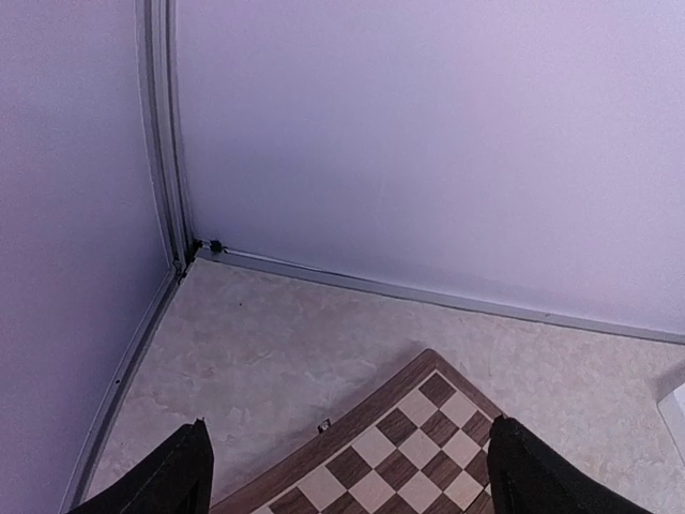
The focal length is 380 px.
distance camera the surface at (425, 443)
Round it. Use a full sentence.
The image puts the surface at (425, 443) at a depth of 0.32 metres.

In this picture, how far from the camera is the surface at (294, 85)? Round it. Use a full sentence.
The z-distance from the camera to the surface at (294, 85) is 0.34 metres.

the surface at (81, 245) or the surface at (227, 115) nearer to camera
Use a full sentence.
Between the surface at (81, 245) and the surface at (227, 115), the lens is nearest to the surface at (81, 245).

Please tell me the depth of the surface at (226, 117) as seen from the camera. Round it. Use a full sentence.
The camera sees the surface at (226, 117) at a depth of 0.38 metres.

